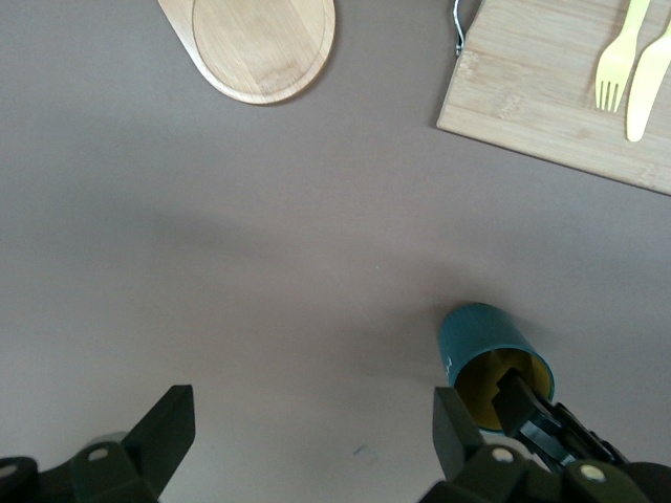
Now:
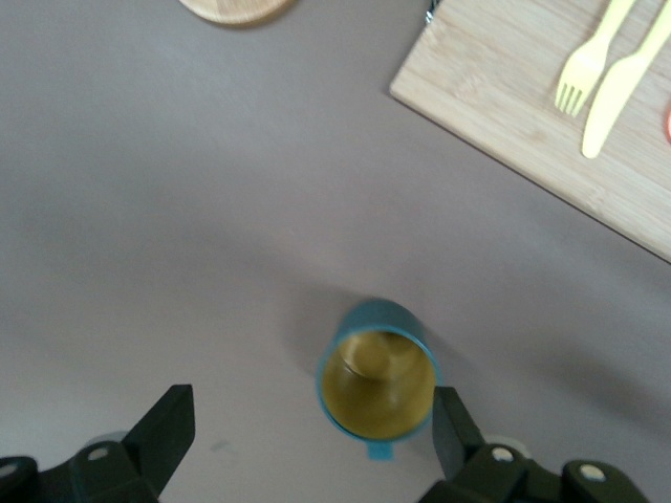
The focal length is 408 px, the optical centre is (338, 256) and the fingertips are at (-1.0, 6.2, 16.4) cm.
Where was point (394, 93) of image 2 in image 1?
[442, 127]
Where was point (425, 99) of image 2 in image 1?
[472, 126]
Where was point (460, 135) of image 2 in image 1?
[512, 148]
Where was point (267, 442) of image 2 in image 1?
[400, 438]
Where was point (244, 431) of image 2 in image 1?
[378, 433]
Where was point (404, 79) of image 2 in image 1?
[449, 114]
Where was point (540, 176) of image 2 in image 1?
[591, 167]
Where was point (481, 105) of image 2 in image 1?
[526, 119]
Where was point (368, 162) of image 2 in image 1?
[431, 191]
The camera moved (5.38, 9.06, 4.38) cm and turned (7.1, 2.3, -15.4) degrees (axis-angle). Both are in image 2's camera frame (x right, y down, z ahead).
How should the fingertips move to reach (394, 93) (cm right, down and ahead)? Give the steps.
Same point in image 1: (442, 127)
Lens distortion: small
Corrected for the turn = (442, 127) rotated by (-7.1, -2.3, 15.4) degrees = (445, 210)
Parallax in y = 210 - 93 = 117 px
Pixels from centre = 210 - 256 = -46 px
Depth = (focal length × move down - pixels from centre × move ahead) / parallax = (408 × 9.06 - (-46) × 4.38) / 117 = (3696.48 - (-201.48)) / 117 = 3897.96 / 117 = 33.3 cm
Right of the camera = (x - centre x) × depth / focal length = (394 - 338) × 33.3 / 408 = 4.6 cm
Down from the camera = (y - centre y) × depth / focal length = (93 - 256) × 33.3 / 408 = -13.3 cm
From the fingertips = (right, down, depth) - fingertips = (4.6, -13.3, 33.3) - (-1.0, 6.2, 16.4) = (5.6, -19.5, 16.9) cm
Between the fingers? no
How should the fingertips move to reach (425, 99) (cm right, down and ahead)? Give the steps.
Same point in image 1: (472, 126)
Lens distortion: small
Corrected for the turn = (472, 126) rotated by (-7.1, -2.3, 15.4) degrees = (473, 217)
Parallax in y = 217 - 99 = 118 px
Pixels from centre = 217 - 256 = -39 px
Depth = (focal length × move down - pixels from centre × move ahead) / parallax = (408 × 9.06 - (-39) × 4.38) / 118 = (3696.48 - (-170.82)) / 118 = 3867.3 / 118 = 32.8 cm
Right of the camera = (x - centre x) × depth / focal length = (425 - 338) × 32.8 / 408 = 7.0 cm
Down from the camera = (y - centre y) × depth / focal length = (99 - 256) × 32.8 / 408 = -12.6 cm
From the fingertips = (right, down, depth) - fingertips = (7.0, -12.6, 32.8) - (-1.0, 6.2, 16.4) = (8.0, -18.8, 16.4) cm
Between the fingers? no
